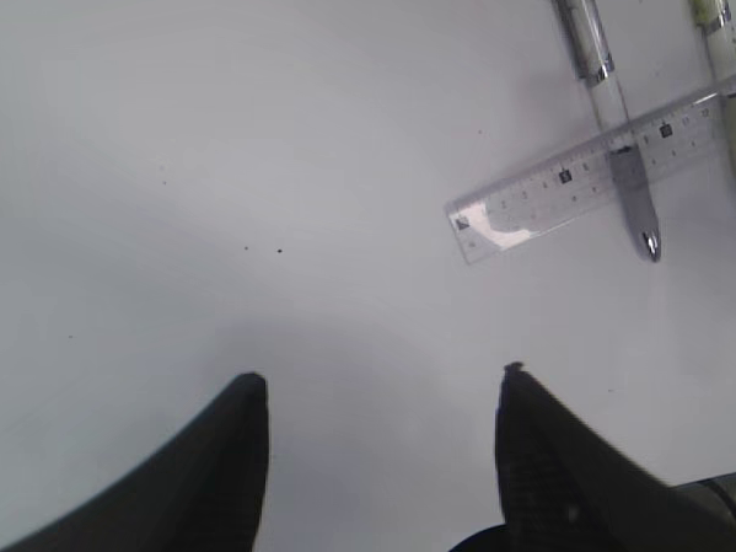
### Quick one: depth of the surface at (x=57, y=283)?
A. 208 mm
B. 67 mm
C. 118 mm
A

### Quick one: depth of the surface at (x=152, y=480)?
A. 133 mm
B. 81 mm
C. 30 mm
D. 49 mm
B

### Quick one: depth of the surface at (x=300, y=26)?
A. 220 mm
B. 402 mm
A

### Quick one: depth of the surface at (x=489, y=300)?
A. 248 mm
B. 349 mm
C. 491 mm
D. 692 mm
A

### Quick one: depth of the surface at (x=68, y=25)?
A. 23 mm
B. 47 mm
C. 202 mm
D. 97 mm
C

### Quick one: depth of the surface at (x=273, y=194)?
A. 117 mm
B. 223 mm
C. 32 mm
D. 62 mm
B

